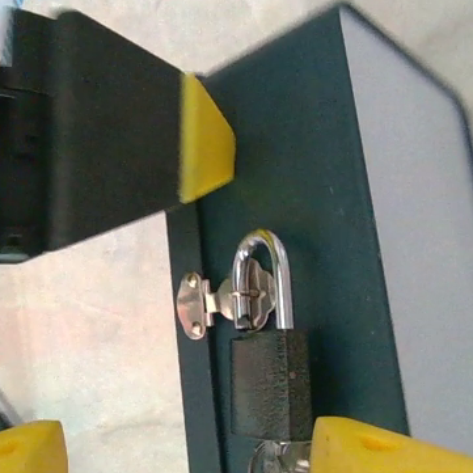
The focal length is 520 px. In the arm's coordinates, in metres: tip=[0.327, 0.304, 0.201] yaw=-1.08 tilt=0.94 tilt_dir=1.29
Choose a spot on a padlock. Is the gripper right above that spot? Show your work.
Padlock: pixel (270, 358)
Going straight down, the gripper lands at: (350, 405)
Gap right in the image ~ -0.012 m
Gap up in the image ~ 0.013 m
Image right, in the arm's axes = (cos(yaw), sin(yaw)) = (cos(-1.08), sin(-1.08)) = (0.471, -0.882)
Image up, in the arm's axes = (-sin(yaw), cos(yaw)) = (0.882, 0.471)
Move = gap right * image right + gap up * image up = -0.012 * (0.471, -0.882) + 0.013 * (0.882, 0.471) = (0.006, 0.017) m
Goal = tip + move = (0.327, 0.304) + (0.006, 0.017) = (0.333, 0.321) m
Distance to move = sqrt(0.006**2 + 0.017**2) = 0.018 m
Lined up (within 0.02 m)? 0.018 < 0.02, so yes
